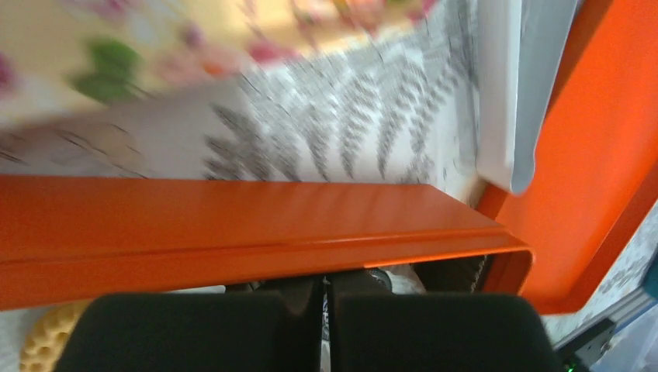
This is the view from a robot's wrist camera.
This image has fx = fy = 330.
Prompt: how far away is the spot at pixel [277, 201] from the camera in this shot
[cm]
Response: 12.1 centimeters.

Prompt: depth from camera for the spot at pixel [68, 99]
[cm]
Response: 9.7 centimeters.

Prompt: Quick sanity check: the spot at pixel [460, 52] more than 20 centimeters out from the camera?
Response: No.

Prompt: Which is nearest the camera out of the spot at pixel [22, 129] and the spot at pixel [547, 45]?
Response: The spot at pixel [22, 129].

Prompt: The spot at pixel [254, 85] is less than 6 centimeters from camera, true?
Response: No.

